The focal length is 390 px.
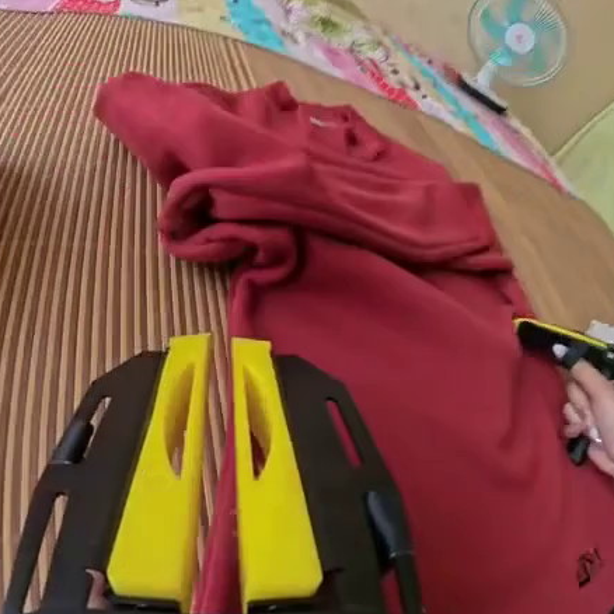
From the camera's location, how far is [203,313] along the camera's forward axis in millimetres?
252

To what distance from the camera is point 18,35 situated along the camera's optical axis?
1.219 ft

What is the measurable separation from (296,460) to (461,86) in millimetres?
1633

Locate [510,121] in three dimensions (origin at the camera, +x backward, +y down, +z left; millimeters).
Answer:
(-1361, -710, -804)

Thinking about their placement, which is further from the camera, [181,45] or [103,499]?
[181,45]

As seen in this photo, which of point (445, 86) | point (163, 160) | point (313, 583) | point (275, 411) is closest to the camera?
point (313, 583)

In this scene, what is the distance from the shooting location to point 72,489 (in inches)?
2.51

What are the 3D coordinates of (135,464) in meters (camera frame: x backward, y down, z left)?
(-0.073, 0.033, 0.035)

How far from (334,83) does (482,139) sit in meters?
0.495

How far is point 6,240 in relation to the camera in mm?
212

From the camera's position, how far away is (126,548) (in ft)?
0.186

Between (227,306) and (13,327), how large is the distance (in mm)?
138

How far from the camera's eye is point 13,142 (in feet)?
0.866

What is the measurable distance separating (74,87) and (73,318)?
0.998 ft

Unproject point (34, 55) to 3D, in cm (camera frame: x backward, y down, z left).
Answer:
(-35.7, -32.6, 31.3)

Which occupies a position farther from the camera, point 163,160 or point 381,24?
point 381,24

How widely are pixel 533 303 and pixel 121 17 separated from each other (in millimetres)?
768

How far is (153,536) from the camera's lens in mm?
60

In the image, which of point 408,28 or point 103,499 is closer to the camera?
point 103,499

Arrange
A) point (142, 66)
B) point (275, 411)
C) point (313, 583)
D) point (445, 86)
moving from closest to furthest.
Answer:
point (313, 583) < point (275, 411) < point (142, 66) < point (445, 86)

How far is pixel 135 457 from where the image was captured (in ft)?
0.245

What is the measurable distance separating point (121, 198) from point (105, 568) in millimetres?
283

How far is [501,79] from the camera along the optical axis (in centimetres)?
133.3
